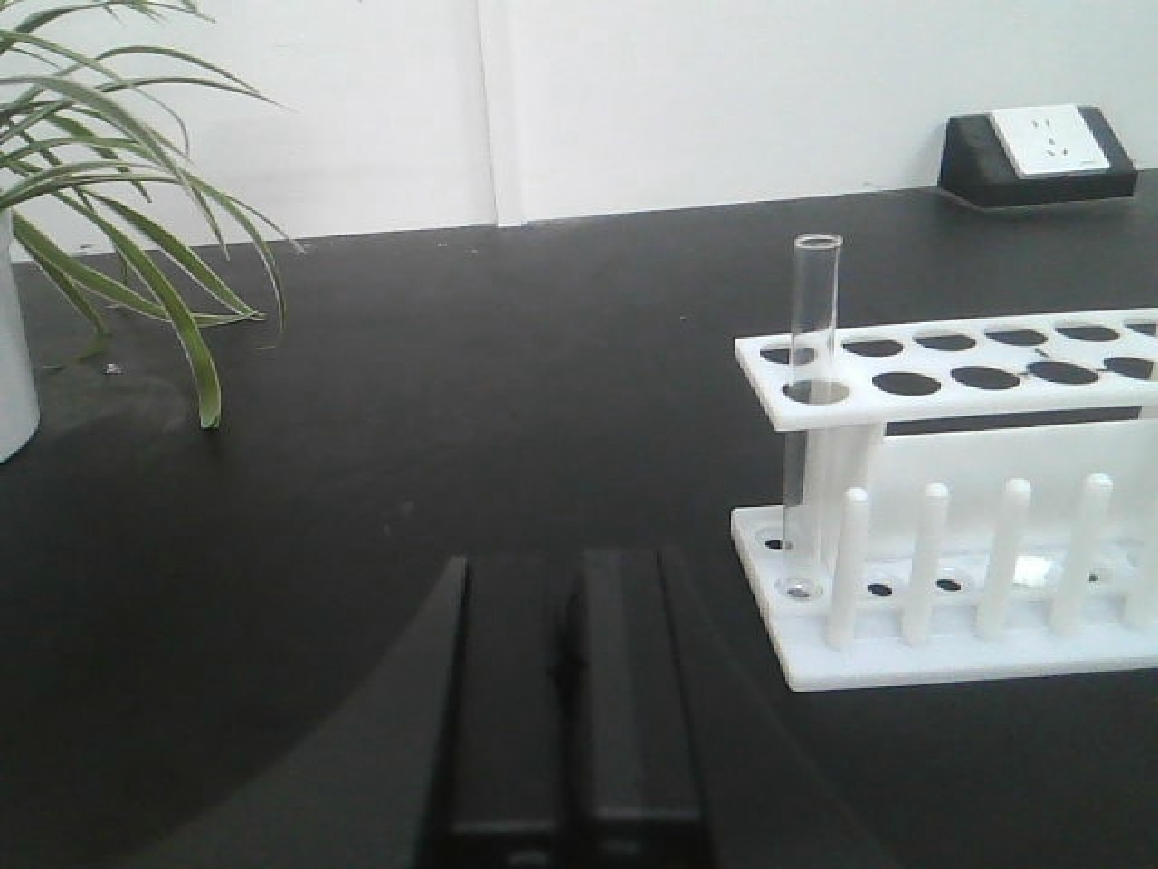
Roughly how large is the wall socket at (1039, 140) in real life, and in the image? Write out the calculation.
Actual size ≈ 8.7 cm
Endpoints: (1003, 144), (1093, 136)
Size in the image = √((1093 − 1003)² + (144 − 136)²) = 90 px
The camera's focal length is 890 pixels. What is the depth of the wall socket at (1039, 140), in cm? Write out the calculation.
Distance = focal length × actual size / size in the image = 890 × 8.7 / 90 = 86.0 cm
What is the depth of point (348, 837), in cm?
6.3
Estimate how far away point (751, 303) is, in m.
0.659
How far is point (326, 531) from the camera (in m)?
0.427
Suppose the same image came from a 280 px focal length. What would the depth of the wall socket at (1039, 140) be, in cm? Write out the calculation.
Distance = focal length × actual size / size in the image = 280 × 8.7 / 90 = 27.1 cm
